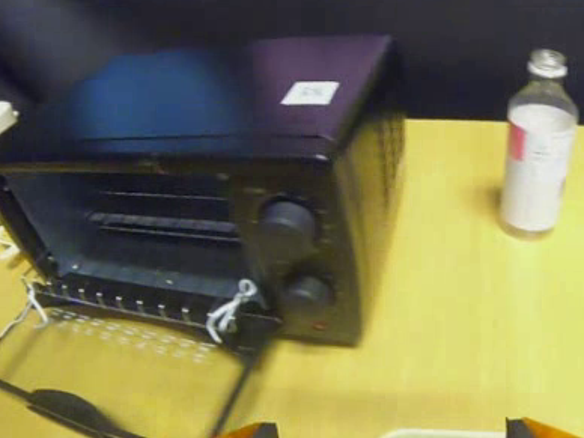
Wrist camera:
### Of the two, the spot at pixel x=220, y=215 and the spot at pixel x=569, y=349, which one is farther back?
The spot at pixel x=220, y=215, I'd say.

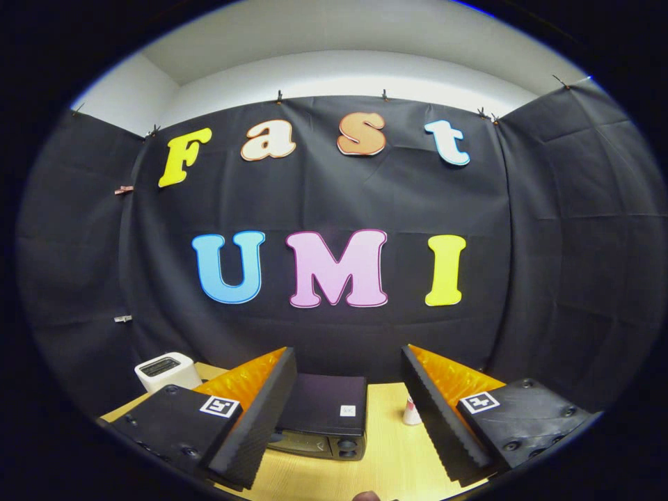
### Of the two, the spot at pixel x=266, y=271 and the black toaster oven at x=324, y=421, which one is farther back?
The spot at pixel x=266, y=271, I'd say.

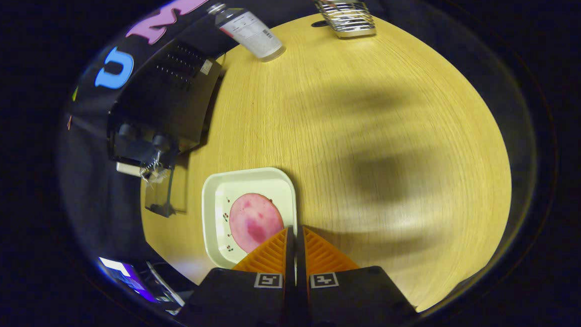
### Of the two, the spot at pixel x=334, y=137 and the white square plate at x=220, y=190, which one is farther back?
The white square plate at x=220, y=190, I'd say.

